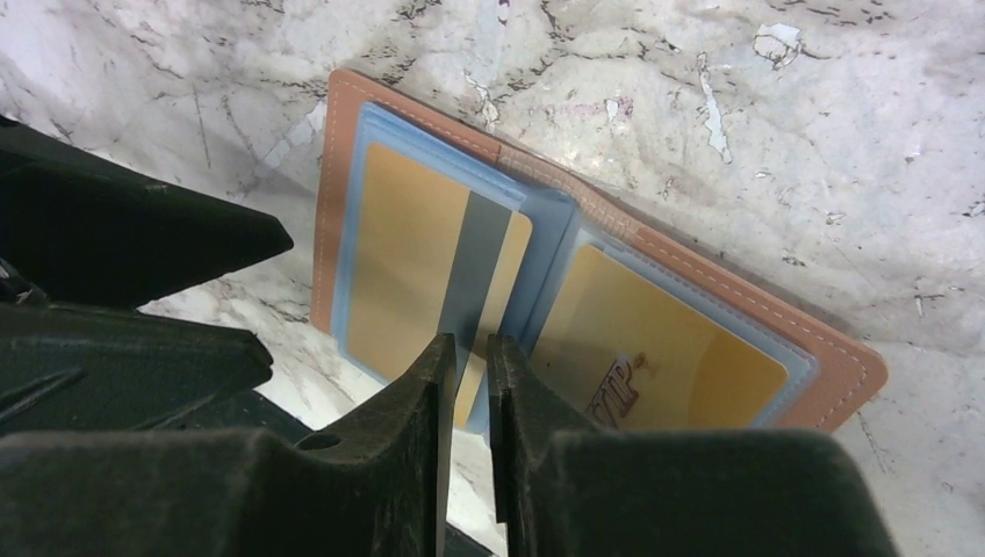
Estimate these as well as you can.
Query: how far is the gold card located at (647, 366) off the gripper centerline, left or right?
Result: right 4.5 cm
